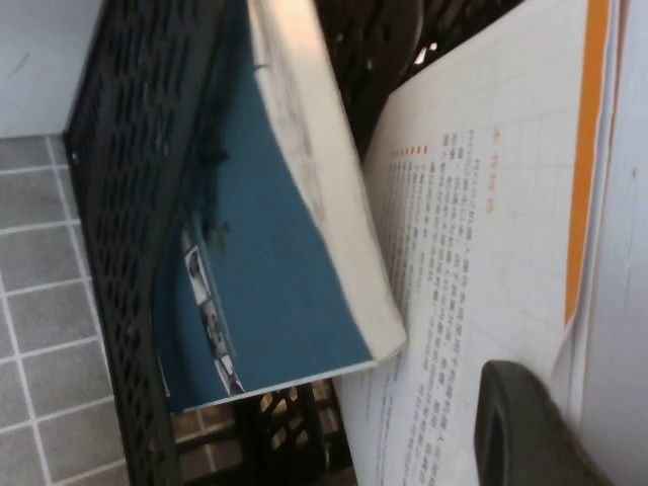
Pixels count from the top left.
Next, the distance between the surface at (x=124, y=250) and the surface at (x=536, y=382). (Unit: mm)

294

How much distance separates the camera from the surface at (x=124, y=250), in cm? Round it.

36

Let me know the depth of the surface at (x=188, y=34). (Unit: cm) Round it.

23

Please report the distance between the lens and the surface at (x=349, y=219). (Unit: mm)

173

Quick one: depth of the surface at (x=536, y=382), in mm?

106

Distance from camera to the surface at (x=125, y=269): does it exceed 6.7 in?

yes

